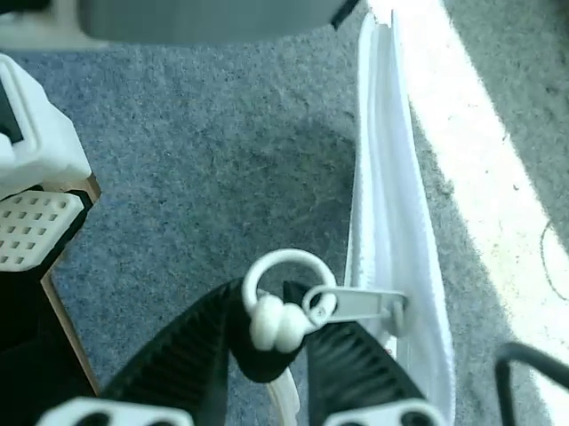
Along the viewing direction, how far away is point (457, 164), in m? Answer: 0.321
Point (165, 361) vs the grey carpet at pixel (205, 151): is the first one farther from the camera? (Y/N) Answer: N
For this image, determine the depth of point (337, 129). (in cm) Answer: 30.6
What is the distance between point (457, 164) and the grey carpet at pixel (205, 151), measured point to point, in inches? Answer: 7.7
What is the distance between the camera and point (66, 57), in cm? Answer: 27.7
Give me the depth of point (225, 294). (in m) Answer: 0.114
